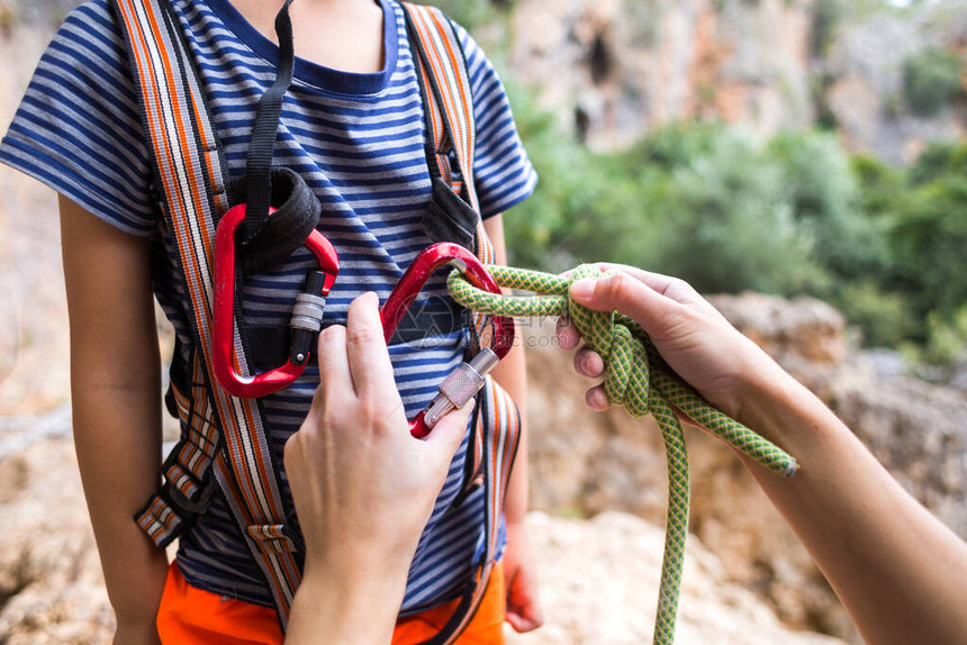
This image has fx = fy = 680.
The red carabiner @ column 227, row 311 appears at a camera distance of 38 centimeters.
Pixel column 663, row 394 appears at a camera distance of 41 centimeters.
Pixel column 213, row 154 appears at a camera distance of 38 centimeters.
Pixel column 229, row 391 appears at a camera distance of 39 centimeters.
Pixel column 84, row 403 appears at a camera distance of 42 centimeters.
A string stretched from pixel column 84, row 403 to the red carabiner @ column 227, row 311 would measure 12 centimeters.
